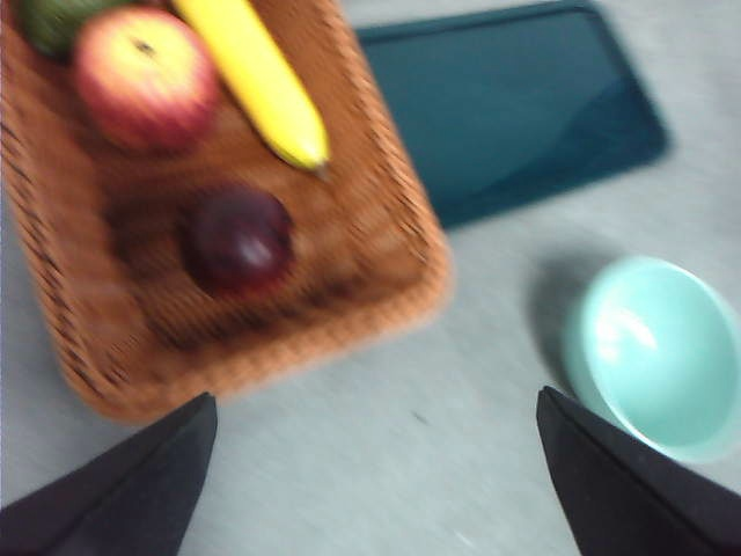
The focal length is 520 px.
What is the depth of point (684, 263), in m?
0.422
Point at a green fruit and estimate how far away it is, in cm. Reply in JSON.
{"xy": [59, 17], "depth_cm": 27.5}
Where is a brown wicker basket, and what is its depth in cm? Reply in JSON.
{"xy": [405, 278], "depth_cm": 29.8}
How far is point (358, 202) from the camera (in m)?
0.324
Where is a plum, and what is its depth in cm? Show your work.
Location: (240, 240)
Opposite edges: (188, 270), (286, 213)
Size in pixels = √((286 - 188)² + (270 - 213)²) = 113 px
Physical size ≈ 5.7 cm
Depth = focal length × physical size / size in pixels = 520 × 5.7 / 113 = 26.2 cm
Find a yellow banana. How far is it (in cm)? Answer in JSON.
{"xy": [254, 75], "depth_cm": 30.2}
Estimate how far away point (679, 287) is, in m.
0.355
